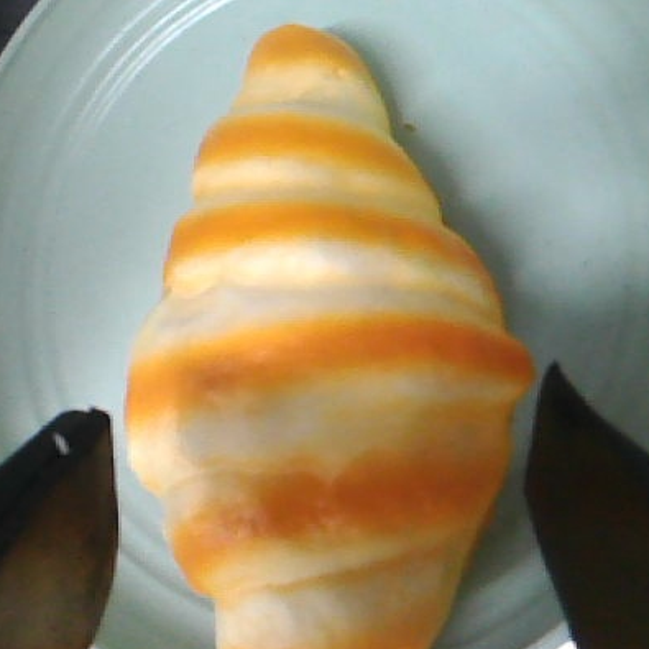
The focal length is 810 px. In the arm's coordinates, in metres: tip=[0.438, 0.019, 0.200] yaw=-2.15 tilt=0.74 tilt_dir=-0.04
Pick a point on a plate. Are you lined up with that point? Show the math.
Plate: at (547, 76)
Going straight down, the gripper lands at: (371, 461)
Offset right in the picture ≈ 0.028 m
Offset up in the picture ≈ 0.084 m
Picture right, in the arm's axes = (cos(yaw), sin(yaw)) = (cos(-2.15), sin(-2.15)) = (-0.547, -0.837)
Picture up, in the arm's axes = (-sin(yaw), cos(yaw)) = (0.837, -0.547)
Move = offset right × picture right + offset up × picture up = 0.028 × (-0.547, -0.837) + 0.084 × (0.837, -0.547) = (0.055, -0.069) m
Target = tip + move = (0.438, 0.019) + (0.055, -0.069) = (0.493, -0.050) m
Distance to move = √(0.055² + (-0.069)²) = 0.088 m
Lined up (within 0.02 m)? 0.088 ≥ 0.02, so no
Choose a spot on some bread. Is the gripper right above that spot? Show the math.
Bread: at (329, 368)
Going straight down, the gripper lands at: (371, 461)
Offset right in the picture ≈ -0.005 m
Offset up in the picture ≈ 0.016 m
Picture right, in the arm's axes = (cos(yaw), sin(yaw)) = (cos(-2.15), sin(-2.15)) = (-0.547, -0.837)
Picture up, in the arm's axes = (-sin(yaw), cos(yaw)) = (0.837, -0.547)
Move = offset right × picture right + offset up × picture up = -0.005 × (-0.547, -0.837) + 0.016 × (0.837, -0.547) = (0.016, -0.005) m
Target = tip + move = (0.438, 0.019) + (0.016, -0.005) = (0.454, 0.014) m
Distance to move = √(0.016² + (-0.005)²) = 0.017 m
Lined up (within 0.02 m)? 0.017 < 0.02, so yes
